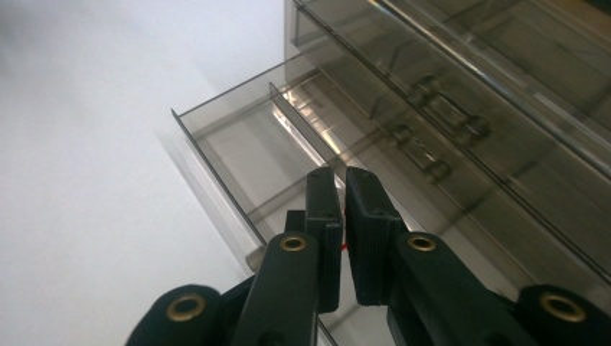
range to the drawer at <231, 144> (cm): 21.2
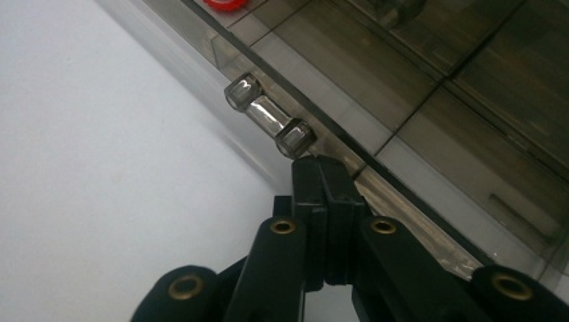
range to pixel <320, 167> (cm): 8.6
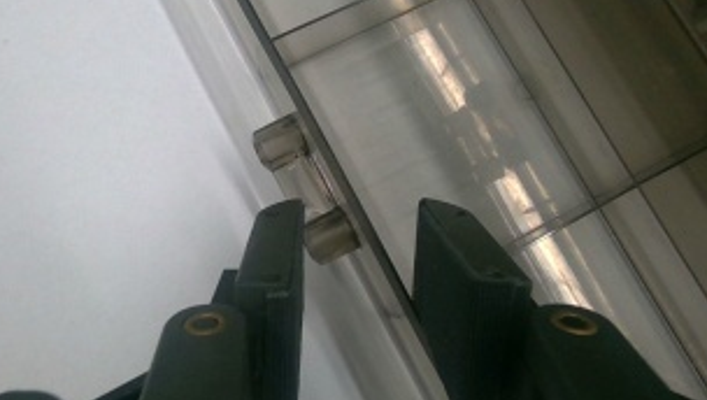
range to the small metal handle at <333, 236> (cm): 9.6
